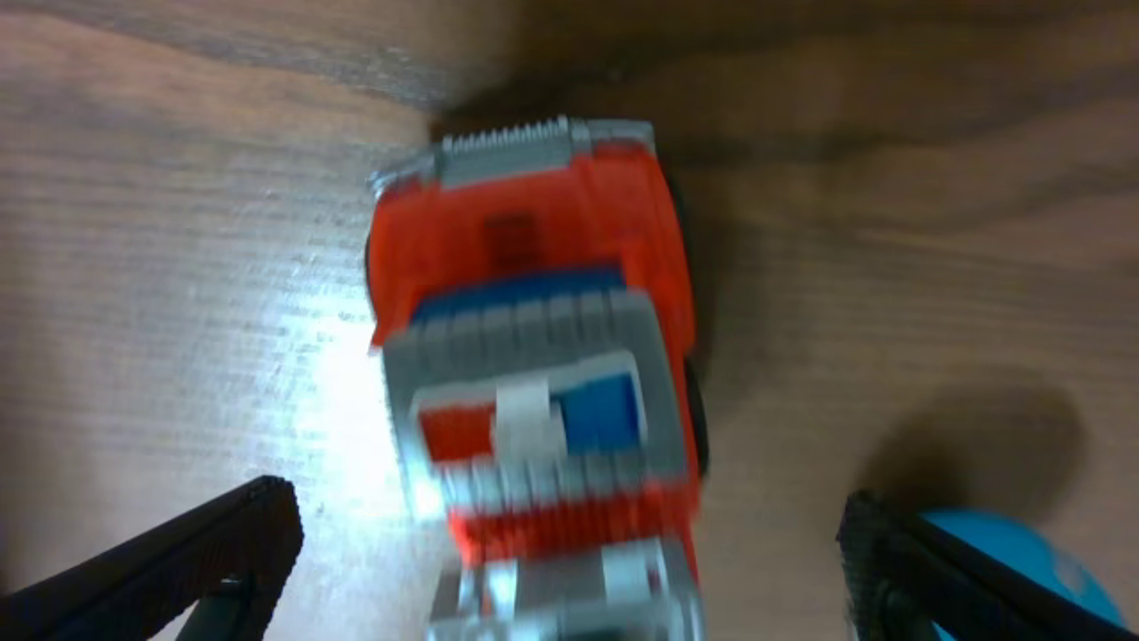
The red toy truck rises seven centimetres from the table.
